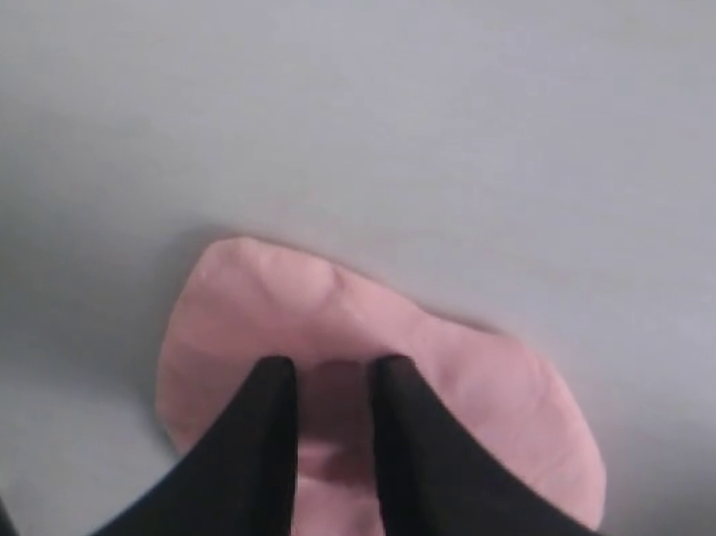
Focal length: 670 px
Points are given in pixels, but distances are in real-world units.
distance from the spot at pixel (264, 287) to the spot at pixel (479, 533): 6.6cm
sensor-to-spot at pixel (137, 440) distance: 13.7cm
the spot at pixel (515, 335) range from camera: 12.8cm
depth order the spot at pixel (264, 287) vs the spot at pixel (479, 533) - farther: the spot at pixel (264, 287)
depth at the spot at pixel (662, 405): 13.1cm
distance between the spot at pixel (667, 176) and the spot at pixel (662, 405): 4.3cm
depth of the spot at pixel (590, 458): 13.0cm
the spot at pixel (667, 176) depth from viewpoint: 12.2cm
